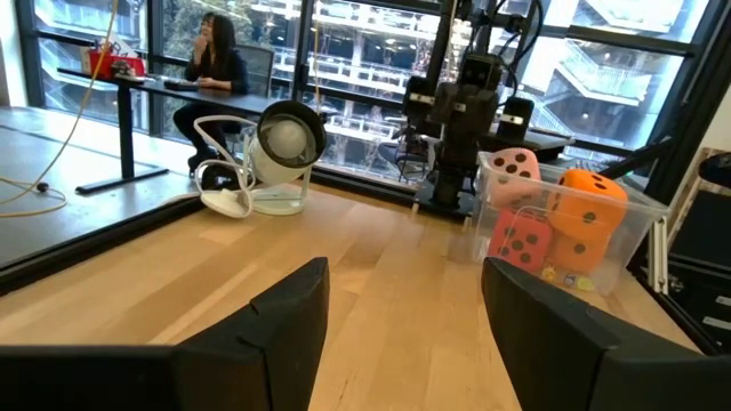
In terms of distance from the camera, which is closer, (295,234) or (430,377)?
(430,377)

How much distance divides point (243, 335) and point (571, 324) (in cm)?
5.8

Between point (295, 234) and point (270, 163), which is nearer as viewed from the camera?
point (295, 234)

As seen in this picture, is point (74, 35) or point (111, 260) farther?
point (74, 35)

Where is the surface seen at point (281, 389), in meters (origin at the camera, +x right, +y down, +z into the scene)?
(-0.016, 0.033, 0.068)

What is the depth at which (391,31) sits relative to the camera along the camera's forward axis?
260.9cm

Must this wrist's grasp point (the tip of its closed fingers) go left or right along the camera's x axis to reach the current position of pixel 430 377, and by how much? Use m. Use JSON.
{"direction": "right", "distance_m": 0.039}

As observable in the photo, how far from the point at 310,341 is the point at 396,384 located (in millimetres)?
231

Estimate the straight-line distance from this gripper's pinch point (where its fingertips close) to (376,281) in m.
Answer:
0.31

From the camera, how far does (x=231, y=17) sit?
9.406 feet

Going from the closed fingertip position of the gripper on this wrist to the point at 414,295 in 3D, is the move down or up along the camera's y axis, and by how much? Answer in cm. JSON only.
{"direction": "down", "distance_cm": 7.3}

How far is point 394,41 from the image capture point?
262.2 cm

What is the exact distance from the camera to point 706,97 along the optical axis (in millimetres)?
590

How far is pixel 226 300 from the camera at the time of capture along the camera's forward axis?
1.162 ft

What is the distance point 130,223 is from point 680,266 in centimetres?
85.3

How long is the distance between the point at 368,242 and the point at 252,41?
114.87 inches

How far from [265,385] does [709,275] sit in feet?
2.71

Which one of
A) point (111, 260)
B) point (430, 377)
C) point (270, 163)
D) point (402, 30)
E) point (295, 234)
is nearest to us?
point (430, 377)

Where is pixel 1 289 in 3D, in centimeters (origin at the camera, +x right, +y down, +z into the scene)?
(-32.2, 7.0, 32.1)

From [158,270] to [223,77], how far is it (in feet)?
9.36

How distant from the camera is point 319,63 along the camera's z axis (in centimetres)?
281.2

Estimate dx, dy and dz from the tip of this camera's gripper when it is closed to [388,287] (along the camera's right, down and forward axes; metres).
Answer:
(0.012, 0.066, 0.298)

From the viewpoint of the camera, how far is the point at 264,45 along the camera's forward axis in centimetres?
290.9

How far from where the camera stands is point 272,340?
2.49 inches

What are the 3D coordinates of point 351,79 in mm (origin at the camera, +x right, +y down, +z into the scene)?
(-133, -981, 2776)

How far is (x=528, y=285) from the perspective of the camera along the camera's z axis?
3.34 inches

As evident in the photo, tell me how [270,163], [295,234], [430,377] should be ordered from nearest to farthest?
[430,377] → [295,234] → [270,163]
